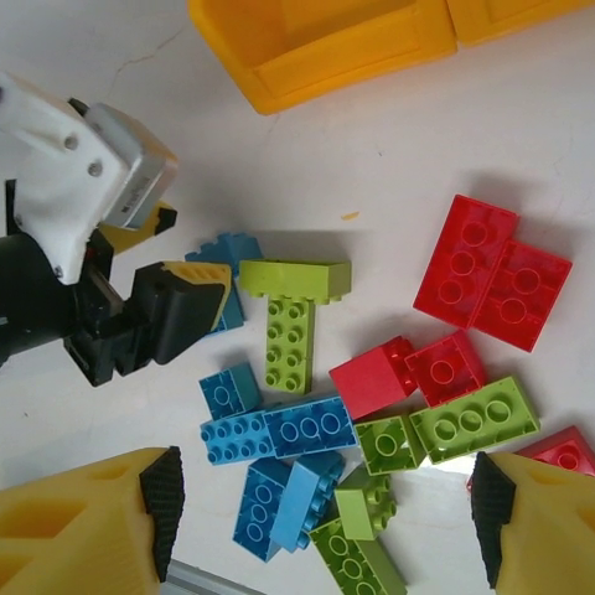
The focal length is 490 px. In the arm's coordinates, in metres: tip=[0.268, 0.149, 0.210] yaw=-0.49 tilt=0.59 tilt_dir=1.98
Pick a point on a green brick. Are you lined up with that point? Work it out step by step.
Green brick: at (492, 415)
Spot straight below the gripper: (488, 331)
Error right in the picture ≈ 0.002 m
Error up in the picture ≈ -0.049 m
Picture right, in the arm's axes = (cos(yaw), sin(yaw)) = (cos(-0.49), sin(-0.49)) = (0.882, -0.471)
Picture up, in the arm's axes = (-sin(yaw), cos(yaw)) = (0.471, 0.882)
Move = error right × picture right + error up × picture up = 0.002 × (0.882, -0.471) + (-0.049) × (0.471, 0.882) = (-0.021, -0.044) m
Goal = tip + move = (0.268, 0.149) + (-0.021, -0.044) = (0.247, 0.105) m
Distance to move = √((-0.021)² + (-0.044)²) = 0.049 m
Lined up (within 0.02 m)? 0.049 ≥ 0.02, so no
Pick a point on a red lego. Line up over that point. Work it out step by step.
Red lego: at (374, 381)
Spot straight below the gripper: (488, 331)
Error right in the picture ≈ -0.059 m
Error up in the picture ≈ -0.032 m
Picture right, in the arm's axes = (cos(yaw), sin(yaw)) = (cos(-0.49), sin(-0.49)) = (0.882, -0.471)
Picture up, in the arm's axes = (-sin(yaw), cos(yaw)) = (0.471, 0.882)
Move = error right × picture right + error up × picture up = -0.059 × (0.882, -0.471) + (-0.032) × (0.471, 0.882) = (-0.067, 0.000) m
Goal = tip + move = (0.268, 0.149) + (-0.067, 0.000) = (0.201, 0.149) m
Distance to move = √((-0.067)² + 0.000²) = 0.067 m
Lined up before the move (within 0.02 m)? 0.067 ≥ 0.02, so no
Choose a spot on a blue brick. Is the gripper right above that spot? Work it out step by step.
Blue brick: at (316, 471)
Spot straight below the gripper: (488, 331)
Error right in the picture ≈ -0.097 m
Error up in the picture ≈ -0.096 m
Picture right, in the arm's axes = (cos(yaw), sin(yaw)) = (cos(-0.49), sin(-0.49)) = (0.882, -0.471)
Picture up, in the arm's axes = (-sin(yaw), cos(yaw)) = (0.471, 0.882)
Move = error right × picture right + error up × picture up = -0.097 × (0.882, -0.471) + (-0.096) × (0.471, 0.882) = (-0.131, -0.039) m
Goal = tip + move = (0.268, 0.149) + (-0.131, -0.039) = (0.137, 0.110) m
Distance to move = √((-0.131)² + (-0.039)²) = 0.137 m
Lined up (within 0.02 m)? 0.137 ≥ 0.02, so no
